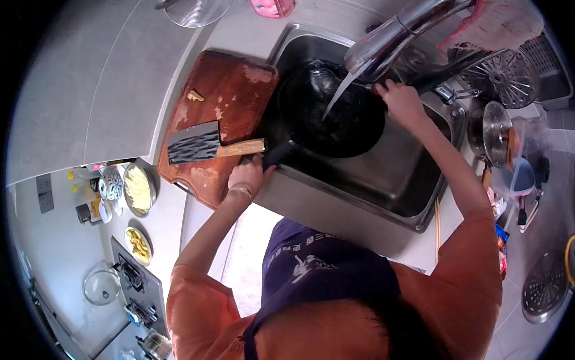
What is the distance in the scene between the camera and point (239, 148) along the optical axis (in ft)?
1.418

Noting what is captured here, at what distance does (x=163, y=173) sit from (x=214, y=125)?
0.787 feet

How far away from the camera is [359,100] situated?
0.592 m

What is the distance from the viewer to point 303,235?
1.656 feet

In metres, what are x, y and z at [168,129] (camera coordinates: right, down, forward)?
(-0.358, -0.150, 0.484)

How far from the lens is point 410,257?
0.443m

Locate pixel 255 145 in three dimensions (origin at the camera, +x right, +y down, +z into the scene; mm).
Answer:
(-71, -77, 420)

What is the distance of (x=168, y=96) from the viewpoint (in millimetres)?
439

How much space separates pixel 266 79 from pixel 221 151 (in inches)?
8.10

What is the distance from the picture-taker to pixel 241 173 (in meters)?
0.408

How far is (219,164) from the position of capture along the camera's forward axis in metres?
0.470

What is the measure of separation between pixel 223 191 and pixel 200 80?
31.5 cm

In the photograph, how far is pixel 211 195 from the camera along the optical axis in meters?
0.486

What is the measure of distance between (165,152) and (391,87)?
611 millimetres

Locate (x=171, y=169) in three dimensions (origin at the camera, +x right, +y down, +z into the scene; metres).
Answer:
(-0.346, -0.033, 0.498)

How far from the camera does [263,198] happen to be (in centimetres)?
49.0
